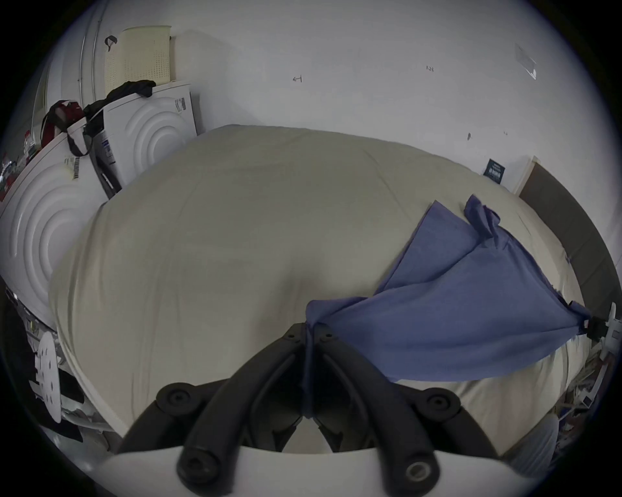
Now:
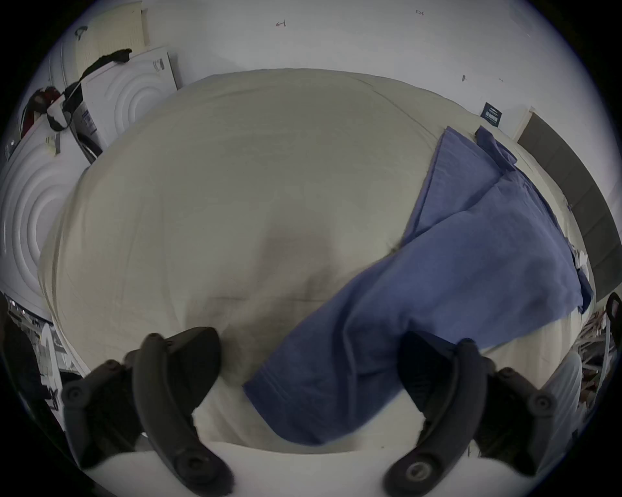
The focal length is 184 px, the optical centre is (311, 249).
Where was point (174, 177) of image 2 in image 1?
[186, 278]
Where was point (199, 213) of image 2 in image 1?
[208, 329]
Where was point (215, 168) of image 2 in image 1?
[220, 283]
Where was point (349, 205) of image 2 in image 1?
hidden
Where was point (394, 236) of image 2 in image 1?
hidden
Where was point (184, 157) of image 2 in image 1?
[193, 255]
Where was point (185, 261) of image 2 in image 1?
[200, 366]
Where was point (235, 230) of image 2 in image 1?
[235, 352]
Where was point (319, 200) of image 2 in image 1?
hidden
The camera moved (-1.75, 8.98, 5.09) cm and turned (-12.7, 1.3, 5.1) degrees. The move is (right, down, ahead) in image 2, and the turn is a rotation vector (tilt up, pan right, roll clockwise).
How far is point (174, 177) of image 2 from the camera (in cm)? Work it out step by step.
Same point in image 1: (186, 278)
Lens distortion: too large to triangulate
Estimated depth ~ 16.1 cm
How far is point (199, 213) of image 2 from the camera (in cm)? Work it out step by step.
Same point in image 1: (208, 329)
Lens distortion: too large to triangulate
Estimated depth ~ 13.6 cm
